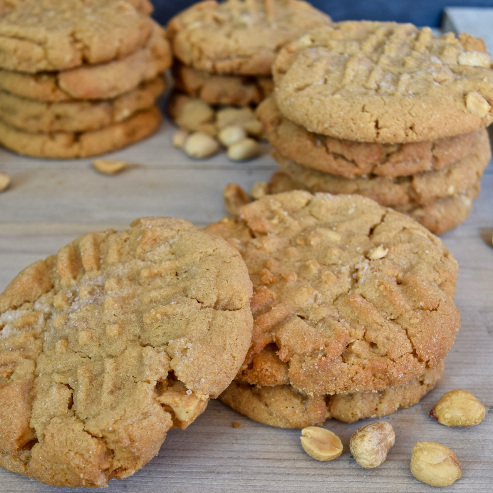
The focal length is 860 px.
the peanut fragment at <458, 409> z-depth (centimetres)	24.2
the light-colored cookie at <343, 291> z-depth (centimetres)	24.6
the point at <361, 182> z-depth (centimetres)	29.7
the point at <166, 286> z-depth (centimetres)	23.7
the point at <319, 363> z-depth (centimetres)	22.9
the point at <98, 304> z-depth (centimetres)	23.8
